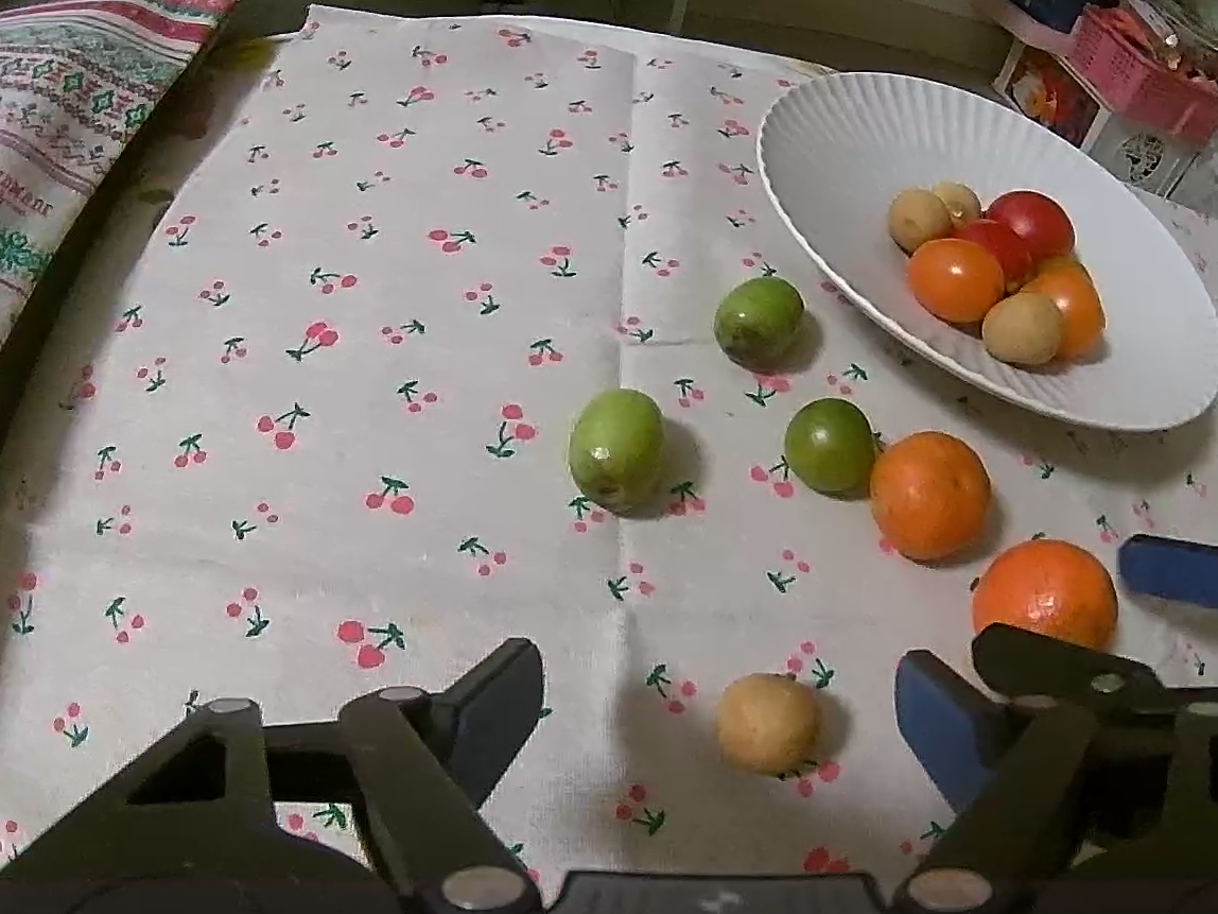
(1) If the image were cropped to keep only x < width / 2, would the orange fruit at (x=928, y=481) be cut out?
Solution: Yes
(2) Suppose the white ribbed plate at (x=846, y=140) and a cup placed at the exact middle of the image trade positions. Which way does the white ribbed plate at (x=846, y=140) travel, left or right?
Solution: Left
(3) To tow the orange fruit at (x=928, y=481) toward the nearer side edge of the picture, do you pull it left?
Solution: No
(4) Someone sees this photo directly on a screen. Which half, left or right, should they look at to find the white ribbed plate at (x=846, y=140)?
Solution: Right
